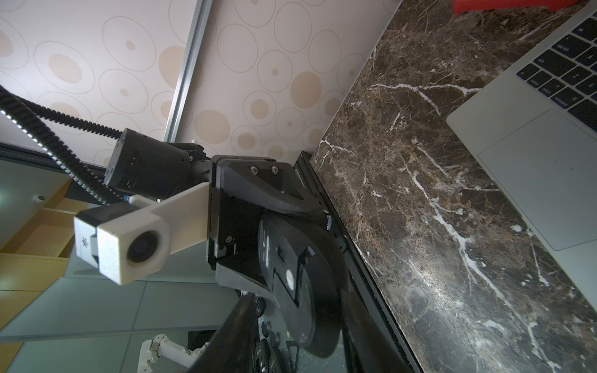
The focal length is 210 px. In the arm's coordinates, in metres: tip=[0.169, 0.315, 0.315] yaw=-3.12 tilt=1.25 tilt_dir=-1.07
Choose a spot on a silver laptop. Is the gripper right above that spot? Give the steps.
Silver laptop: pixel (525, 126)
Spot straight below the gripper: (309, 304)
Offset right in the image ≈ 0.096 m
Offset up in the image ≈ 0.196 m
Image right, in the arm's axes = (cos(yaw), sin(yaw)) = (cos(-3.12), sin(-3.12)) = (-1.000, -0.022)
Image up, in the arm's axes = (-sin(yaw), cos(yaw)) = (0.022, -1.000)
Move = offset right × image right + offset up × image up = 0.096 × (-1.000, -0.022) + 0.196 × (0.022, -1.000) = (-0.092, -0.198) m
Goal = tip + move = (0.169, 0.315) + (-0.092, -0.198) = (0.077, 0.117) m
Length of the move = √((-0.092)² + (-0.198)²) = 0.218 m
Lined up (within 0.02 m)? 0.218 ≥ 0.02, so no
